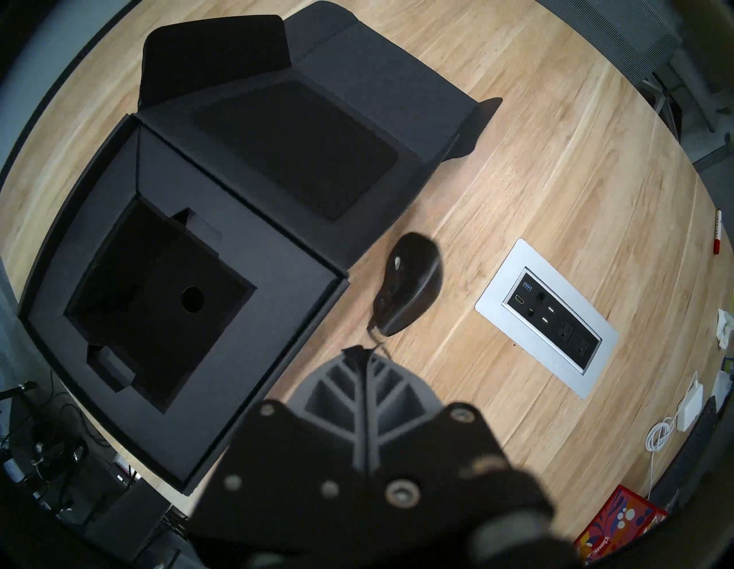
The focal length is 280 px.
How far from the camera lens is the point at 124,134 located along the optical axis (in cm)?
18.3

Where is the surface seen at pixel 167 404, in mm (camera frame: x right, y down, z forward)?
(-145, 95, 183)

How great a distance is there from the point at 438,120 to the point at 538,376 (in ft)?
1.247

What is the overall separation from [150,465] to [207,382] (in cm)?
9.3

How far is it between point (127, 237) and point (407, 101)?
0.355 metres

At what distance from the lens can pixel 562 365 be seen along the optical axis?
14.56 inches

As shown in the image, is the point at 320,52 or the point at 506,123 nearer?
the point at 320,52

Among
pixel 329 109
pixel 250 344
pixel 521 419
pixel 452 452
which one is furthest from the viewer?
pixel 521 419

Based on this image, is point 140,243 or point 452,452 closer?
point 452,452

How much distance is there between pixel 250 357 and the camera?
0.605 feet

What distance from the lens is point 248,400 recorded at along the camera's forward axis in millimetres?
185

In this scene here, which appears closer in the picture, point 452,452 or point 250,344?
point 452,452

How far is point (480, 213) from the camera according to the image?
0.366 metres

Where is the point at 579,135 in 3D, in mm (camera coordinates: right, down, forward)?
(350, -228, 391)

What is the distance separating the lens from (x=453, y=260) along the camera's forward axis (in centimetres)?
36.0

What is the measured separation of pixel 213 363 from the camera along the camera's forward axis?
0.597ft

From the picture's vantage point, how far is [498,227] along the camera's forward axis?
368mm

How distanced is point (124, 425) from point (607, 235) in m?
0.638

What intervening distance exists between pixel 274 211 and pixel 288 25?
32.5 cm

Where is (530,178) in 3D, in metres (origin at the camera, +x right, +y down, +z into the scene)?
(0.241, -0.141, 0.376)

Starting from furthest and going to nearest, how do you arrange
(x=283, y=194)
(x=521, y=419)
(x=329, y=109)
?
(x=521, y=419) > (x=329, y=109) > (x=283, y=194)

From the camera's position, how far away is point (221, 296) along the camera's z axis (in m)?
0.259

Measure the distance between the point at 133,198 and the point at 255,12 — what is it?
38.1cm
